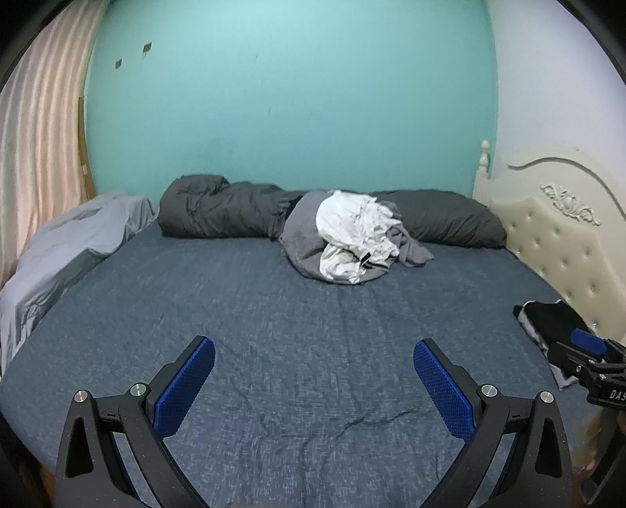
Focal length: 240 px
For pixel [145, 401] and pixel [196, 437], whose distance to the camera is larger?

Pixel [196, 437].

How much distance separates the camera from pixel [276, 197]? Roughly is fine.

Roughly 1025 mm.

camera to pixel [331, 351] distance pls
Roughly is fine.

Roughly 519 mm.

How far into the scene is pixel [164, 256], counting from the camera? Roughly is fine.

Roughly 838 mm.

